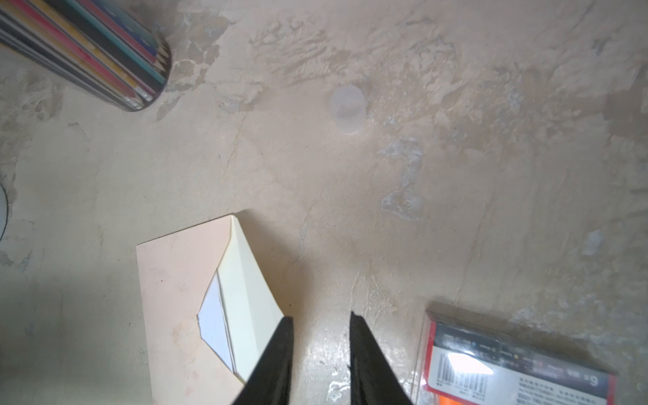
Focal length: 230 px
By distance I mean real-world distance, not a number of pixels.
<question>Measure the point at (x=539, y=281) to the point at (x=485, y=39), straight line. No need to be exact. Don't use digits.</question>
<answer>Sixteen centimetres.</answer>
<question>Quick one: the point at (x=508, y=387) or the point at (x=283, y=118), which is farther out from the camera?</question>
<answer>The point at (x=283, y=118).</answer>
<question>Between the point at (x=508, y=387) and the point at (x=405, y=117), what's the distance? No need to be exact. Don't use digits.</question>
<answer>Seventeen centimetres.</answer>
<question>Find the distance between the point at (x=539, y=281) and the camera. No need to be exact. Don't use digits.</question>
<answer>Fifteen centimetres.</answer>
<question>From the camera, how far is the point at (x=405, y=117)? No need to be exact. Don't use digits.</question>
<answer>Eighteen centimetres.</answer>
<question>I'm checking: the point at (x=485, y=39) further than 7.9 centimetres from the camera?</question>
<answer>Yep.</answer>
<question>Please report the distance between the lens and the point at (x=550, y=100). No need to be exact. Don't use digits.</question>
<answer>Fifteen centimetres.</answer>
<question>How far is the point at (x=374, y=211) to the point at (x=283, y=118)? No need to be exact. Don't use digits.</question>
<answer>Eleven centimetres.</answer>
